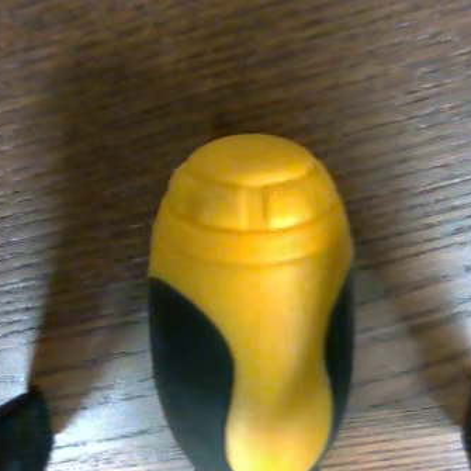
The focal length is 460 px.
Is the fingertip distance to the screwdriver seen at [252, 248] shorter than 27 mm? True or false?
False.
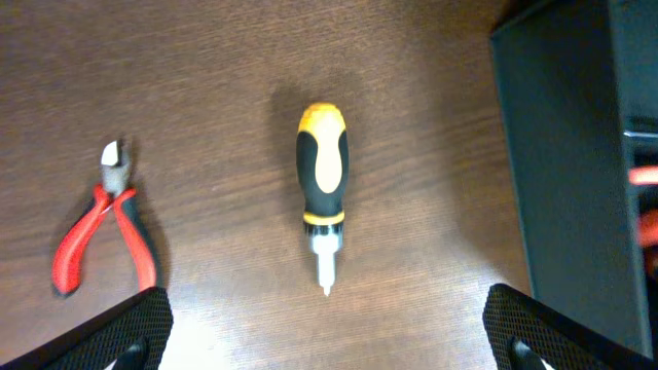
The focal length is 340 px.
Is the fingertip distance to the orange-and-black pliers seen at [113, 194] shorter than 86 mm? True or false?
False.
